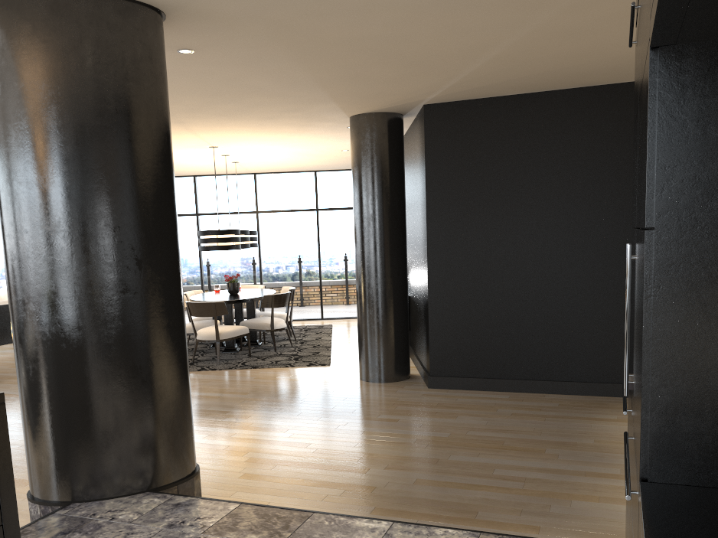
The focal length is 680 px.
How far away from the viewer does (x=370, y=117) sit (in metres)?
6.87

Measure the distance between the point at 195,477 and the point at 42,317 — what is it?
122 cm

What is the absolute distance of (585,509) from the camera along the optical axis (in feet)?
11.8

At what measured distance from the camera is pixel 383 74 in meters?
5.30

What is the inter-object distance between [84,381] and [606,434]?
3.66m

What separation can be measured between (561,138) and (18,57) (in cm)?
442

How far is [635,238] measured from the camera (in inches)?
77.7

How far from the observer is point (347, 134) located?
325 inches

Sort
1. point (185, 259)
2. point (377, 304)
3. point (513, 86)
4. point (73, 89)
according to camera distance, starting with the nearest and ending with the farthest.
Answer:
point (73, 89) < point (513, 86) < point (377, 304) < point (185, 259)

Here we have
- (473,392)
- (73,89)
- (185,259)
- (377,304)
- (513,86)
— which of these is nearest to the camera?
(73,89)

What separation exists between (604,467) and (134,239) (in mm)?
3164

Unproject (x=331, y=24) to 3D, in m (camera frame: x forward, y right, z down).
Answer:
(4.01, -0.16, -1.39)

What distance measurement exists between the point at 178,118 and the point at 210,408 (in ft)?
9.31

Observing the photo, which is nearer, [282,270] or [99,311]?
[99,311]

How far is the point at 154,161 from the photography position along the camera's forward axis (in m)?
3.58

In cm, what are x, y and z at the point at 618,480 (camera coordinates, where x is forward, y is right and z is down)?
(401, 157, 128)

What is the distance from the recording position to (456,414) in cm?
566

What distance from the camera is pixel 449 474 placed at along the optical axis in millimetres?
4232

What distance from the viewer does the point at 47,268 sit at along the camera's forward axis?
3.34 m

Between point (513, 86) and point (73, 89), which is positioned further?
point (513, 86)

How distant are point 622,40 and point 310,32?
207 centimetres

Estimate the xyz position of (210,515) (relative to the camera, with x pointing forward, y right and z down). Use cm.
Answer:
(317, -72, 119)

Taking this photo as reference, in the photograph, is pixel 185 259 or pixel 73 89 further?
pixel 185 259
